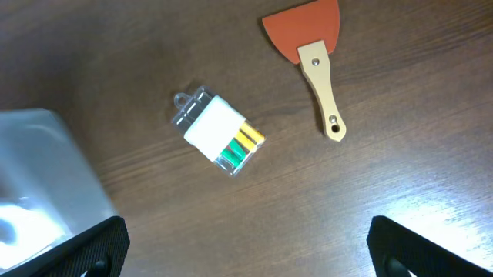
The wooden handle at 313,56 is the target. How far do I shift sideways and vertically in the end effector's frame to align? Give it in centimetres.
8.8 right and 3.3 up
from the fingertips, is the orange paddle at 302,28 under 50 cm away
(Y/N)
Y.
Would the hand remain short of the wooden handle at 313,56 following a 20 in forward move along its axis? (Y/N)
N.
